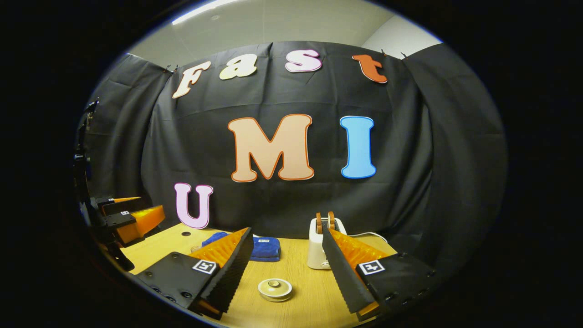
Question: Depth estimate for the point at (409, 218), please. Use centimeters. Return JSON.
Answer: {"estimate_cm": 53.2}

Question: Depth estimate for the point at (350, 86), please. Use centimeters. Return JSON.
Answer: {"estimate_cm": 59.7}

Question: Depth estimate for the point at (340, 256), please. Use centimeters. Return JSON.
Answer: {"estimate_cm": 8.8}

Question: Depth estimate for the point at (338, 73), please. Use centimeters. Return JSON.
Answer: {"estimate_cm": 60.6}

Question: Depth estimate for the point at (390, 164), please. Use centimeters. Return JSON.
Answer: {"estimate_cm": 56.4}

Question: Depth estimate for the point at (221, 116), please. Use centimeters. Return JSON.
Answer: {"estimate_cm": 62.2}

